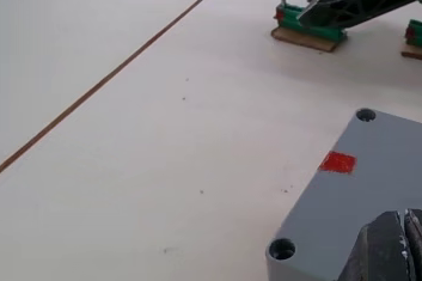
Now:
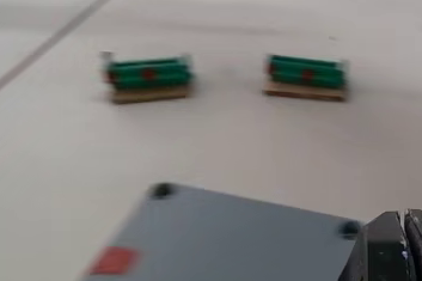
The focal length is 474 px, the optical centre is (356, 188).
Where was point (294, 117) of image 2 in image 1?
out of view
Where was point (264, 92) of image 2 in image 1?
[401, 53]
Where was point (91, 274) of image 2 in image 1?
[322, 169]
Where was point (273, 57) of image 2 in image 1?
[411, 22]
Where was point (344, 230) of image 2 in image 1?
out of view
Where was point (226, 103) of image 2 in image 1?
[369, 58]
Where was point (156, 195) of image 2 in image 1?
[360, 117]
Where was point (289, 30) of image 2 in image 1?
hidden
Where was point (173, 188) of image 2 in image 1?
[374, 113]
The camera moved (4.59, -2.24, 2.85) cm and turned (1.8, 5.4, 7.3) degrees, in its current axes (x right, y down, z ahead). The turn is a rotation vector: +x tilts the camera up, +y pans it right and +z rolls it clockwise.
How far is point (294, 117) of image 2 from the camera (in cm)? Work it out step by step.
In image 1: out of view, so can't triangulate
Estimated depth ≈ 27.1 cm
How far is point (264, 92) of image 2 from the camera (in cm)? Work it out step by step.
In image 1: (401, 53)
Lens distortion: small
Without the rotation = (401, 53) rotated by (-1.8, -5.4, -7.3) degrees = (340, 68)
Parallax in x = 340 - 264 = 76 px
Pixels from centre = 340 - 356 = -16 px
Depth = (focal length × move right - pixels from centre × move ahead) / parallax = (474 × 4.59 - (-16) × 2.85) / 76 = (2175.66 - (-45.6)) / 76 = 2221.26 / 76 = 29.2 cm
